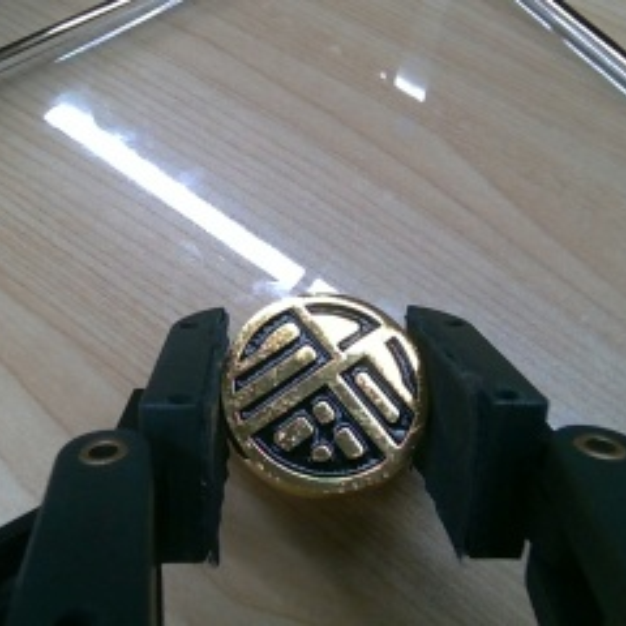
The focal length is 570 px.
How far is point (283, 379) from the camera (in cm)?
8.6
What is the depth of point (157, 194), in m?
0.139
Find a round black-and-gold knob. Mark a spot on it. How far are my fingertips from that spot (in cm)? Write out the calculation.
Where the fingertips would meet: at (312, 346), depth ~ 11.2 cm
Round black-and-gold knob: at (324, 395), depth ~ 8.5 cm
Forward = object depth - fingertip depth = 8.5 - 11.2 = -2.7 cm
Right of the fingertips ~ 0.0 cm
Down from the fingertips ~ 0.6 cm
Distance = sqrt(forward**2 + right**2 + down**2) = sqrt((-2.7)**2 + 0.0**2 + 0.6**2) = 2.8 cm
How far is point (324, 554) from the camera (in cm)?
10.6
